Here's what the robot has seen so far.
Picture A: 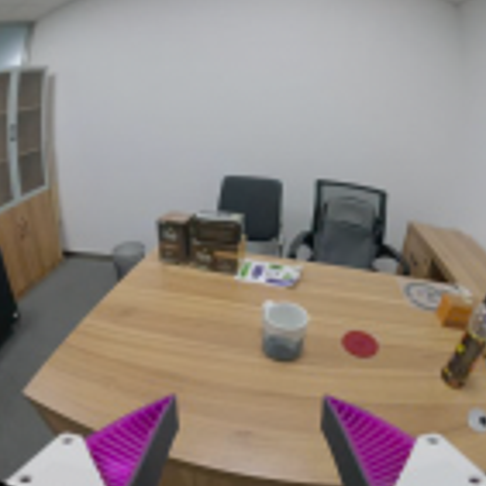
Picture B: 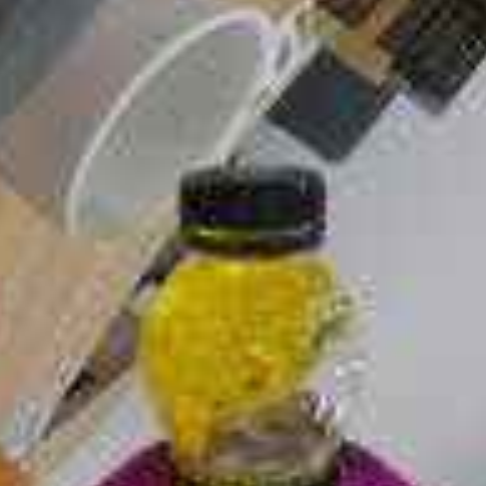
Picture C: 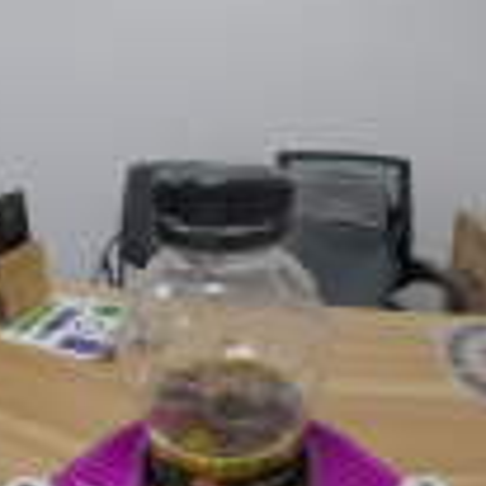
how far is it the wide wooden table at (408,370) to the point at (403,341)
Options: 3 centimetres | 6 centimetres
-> 6 centimetres
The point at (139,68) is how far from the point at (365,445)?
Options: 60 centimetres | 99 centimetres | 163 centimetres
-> 163 centimetres
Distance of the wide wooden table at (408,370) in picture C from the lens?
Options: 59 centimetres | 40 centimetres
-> 40 centimetres
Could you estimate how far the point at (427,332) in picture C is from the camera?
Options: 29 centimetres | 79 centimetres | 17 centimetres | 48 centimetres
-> 48 centimetres
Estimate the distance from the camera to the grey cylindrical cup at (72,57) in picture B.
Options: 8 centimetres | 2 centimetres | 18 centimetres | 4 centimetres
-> 8 centimetres
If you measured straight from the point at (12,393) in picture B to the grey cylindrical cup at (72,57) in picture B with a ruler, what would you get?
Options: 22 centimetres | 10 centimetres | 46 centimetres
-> 46 centimetres
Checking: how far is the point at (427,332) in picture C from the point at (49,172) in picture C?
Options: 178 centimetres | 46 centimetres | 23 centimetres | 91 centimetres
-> 178 centimetres
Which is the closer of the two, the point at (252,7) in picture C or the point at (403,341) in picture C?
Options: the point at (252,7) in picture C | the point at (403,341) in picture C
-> the point at (403,341) in picture C
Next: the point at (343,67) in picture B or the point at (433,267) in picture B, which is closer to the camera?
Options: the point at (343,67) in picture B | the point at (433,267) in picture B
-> the point at (343,67) in picture B
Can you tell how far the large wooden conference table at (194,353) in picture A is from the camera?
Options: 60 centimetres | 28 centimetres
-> 60 centimetres
